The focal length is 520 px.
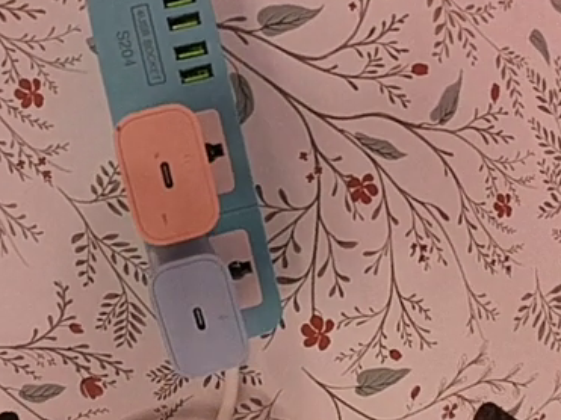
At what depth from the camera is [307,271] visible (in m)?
0.25

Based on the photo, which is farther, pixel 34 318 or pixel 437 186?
pixel 437 186

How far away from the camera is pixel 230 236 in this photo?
0.21 metres

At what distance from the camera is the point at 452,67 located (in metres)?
0.26

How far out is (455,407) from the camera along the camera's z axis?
291 mm

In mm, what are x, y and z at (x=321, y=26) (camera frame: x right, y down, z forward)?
(20, -87, 236)

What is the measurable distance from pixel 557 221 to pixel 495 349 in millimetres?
87

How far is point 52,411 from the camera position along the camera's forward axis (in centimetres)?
22.9

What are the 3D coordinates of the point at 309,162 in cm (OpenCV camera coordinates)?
(1.4, -2.2, 24.4)

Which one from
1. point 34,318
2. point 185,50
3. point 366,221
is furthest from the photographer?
point 366,221

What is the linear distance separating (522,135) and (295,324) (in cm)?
16.6

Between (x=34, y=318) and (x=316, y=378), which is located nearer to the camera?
(x=34, y=318)

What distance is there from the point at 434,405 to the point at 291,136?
0.18 metres

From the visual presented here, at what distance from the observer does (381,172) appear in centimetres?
25.5

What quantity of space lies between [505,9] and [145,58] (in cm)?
20.4

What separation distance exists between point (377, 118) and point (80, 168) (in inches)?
5.63

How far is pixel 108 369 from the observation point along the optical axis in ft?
0.77

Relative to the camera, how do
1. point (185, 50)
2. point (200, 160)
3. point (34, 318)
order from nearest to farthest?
point (200, 160) < point (185, 50) < point (34, 318)

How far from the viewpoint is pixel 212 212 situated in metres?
0.16

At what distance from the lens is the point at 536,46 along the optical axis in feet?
0.89

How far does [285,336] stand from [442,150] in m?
0.12

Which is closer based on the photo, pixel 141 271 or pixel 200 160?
pixel 200 160

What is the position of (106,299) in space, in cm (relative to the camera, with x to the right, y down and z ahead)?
(-8.0, 4.3, 22.9)
